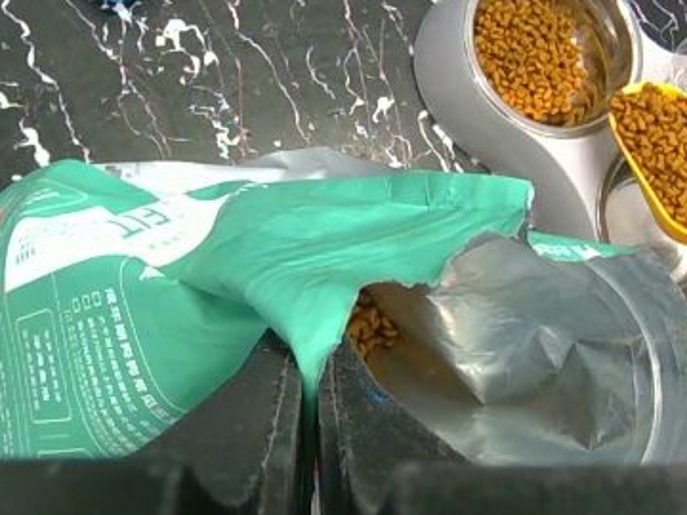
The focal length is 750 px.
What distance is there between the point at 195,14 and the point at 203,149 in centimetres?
9.5

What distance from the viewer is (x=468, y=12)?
0.496 meters

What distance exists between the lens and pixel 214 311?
167 millimetres

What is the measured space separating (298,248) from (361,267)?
0.056 ft

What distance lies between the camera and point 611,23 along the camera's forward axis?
537 mm

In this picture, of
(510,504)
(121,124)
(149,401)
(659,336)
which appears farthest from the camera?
(121,124)

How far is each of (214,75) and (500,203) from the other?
1.197 feet

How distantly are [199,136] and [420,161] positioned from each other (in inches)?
6.12

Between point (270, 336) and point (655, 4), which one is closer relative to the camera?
point (270, 336)

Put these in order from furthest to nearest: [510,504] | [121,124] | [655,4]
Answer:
[655,4]
[121,124]
[510,504]

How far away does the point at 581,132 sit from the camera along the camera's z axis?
50.5cm

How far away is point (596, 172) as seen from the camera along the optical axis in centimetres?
50.7

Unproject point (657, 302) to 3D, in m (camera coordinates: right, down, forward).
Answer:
(0.087, 0.012, 0.209)

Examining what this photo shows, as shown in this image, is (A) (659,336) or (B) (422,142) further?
(B) (422,142)

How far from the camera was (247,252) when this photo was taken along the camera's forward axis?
160mm

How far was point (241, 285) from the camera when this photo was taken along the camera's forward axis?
5.86 inches

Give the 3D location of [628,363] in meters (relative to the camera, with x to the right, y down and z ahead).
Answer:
(0.074, 0.027, 0.196)

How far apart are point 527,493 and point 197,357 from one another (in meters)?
0.141

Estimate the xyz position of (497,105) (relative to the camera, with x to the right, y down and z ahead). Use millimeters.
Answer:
(101, -100, 493)

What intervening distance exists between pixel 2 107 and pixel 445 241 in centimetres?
39.8

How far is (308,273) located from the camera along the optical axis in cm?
14.4

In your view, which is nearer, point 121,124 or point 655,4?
point 121,124

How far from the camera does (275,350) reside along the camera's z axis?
0.123 metres
